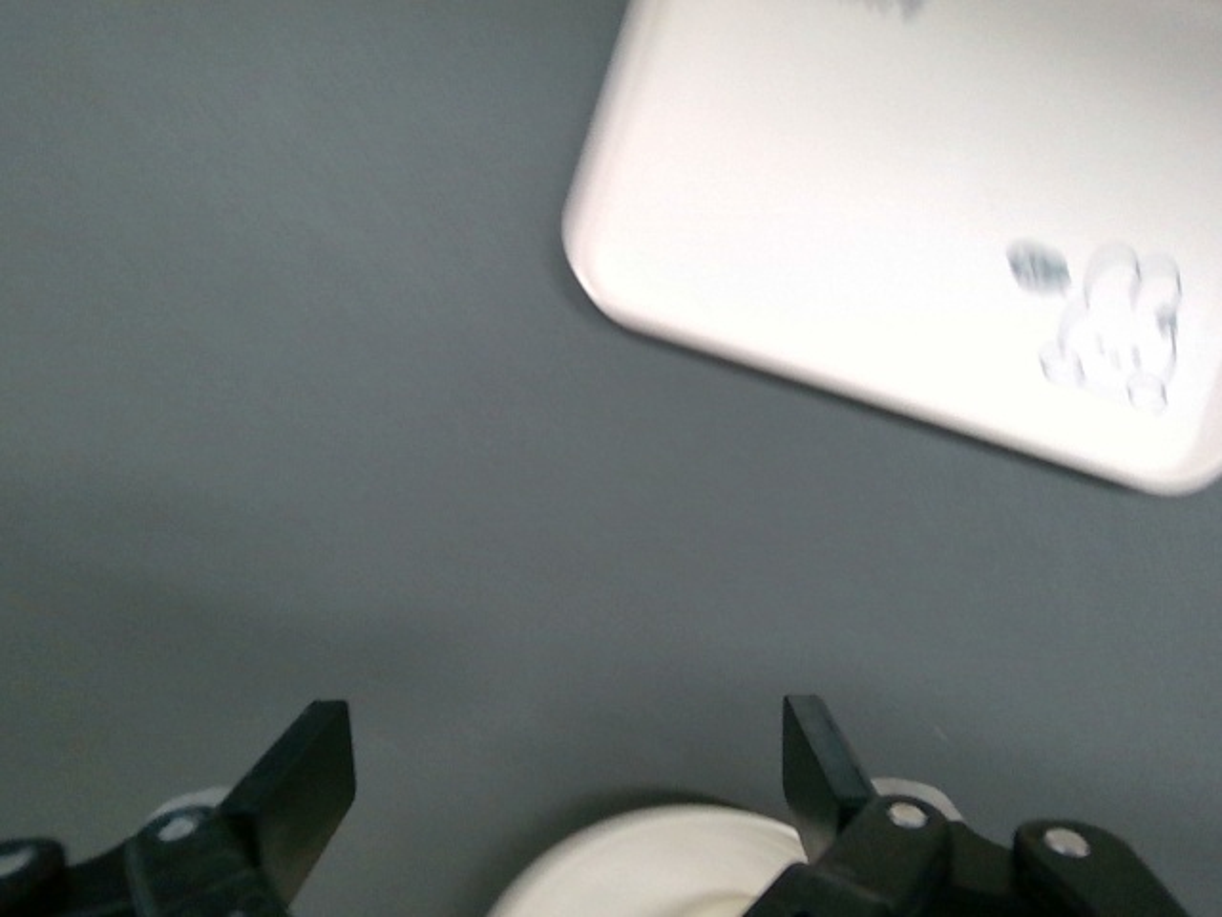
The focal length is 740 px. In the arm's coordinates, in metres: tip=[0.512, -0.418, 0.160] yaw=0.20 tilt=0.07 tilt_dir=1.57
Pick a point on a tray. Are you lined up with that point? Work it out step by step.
Tray: at (860, 172)
Going straight down, the gripper lands at: (589, 599)
Error right in the picture ≈ 0.120 m
Error up in the picture ≈ 0.185 m
Picture right, in the arm's axes = (cos(yaw), sin(yaw)) = (cos(0.20), sin(0.20)) = (0.980, 0.199)
Picture up, in the arm's axes = (-sin(yaw), cos(yaw)) = (-0.199, 0.980)
Move = error right · picture right + error up · picture up = 0.120 · (0.980, 0.199) + 0.185 · (-0.199, 0.980) = (0.081, 0.205) m
New position = tip + move = (0.512, -0.418) + (0.081, 0.205) = (0.593, -0.213) m
Distance to move = √(0.081² + 0.205²) = 0.220 m
Lined up (within 0.02 m)? 0.220 ≥ 0.02, so no
